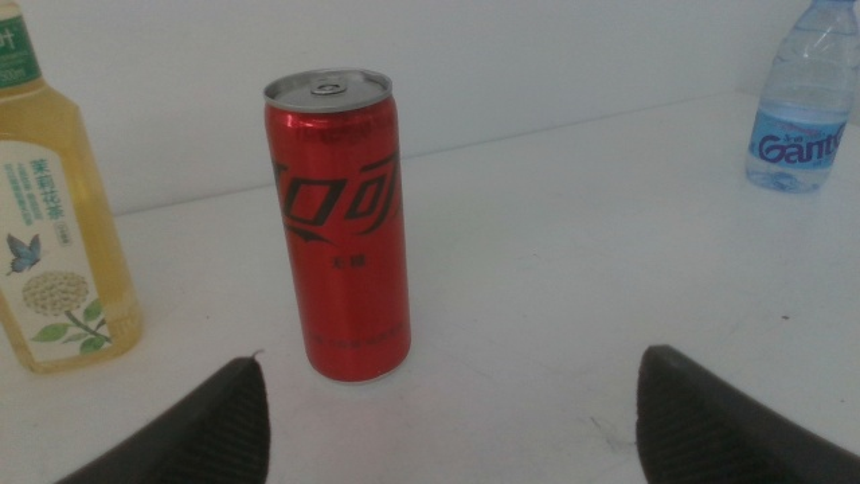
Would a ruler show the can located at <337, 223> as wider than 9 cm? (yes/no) no
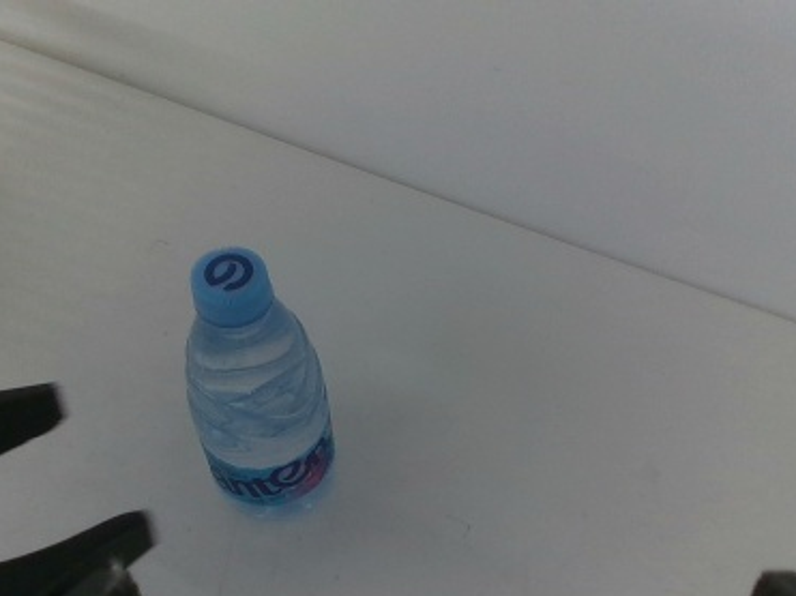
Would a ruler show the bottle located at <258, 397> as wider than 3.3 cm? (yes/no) yes
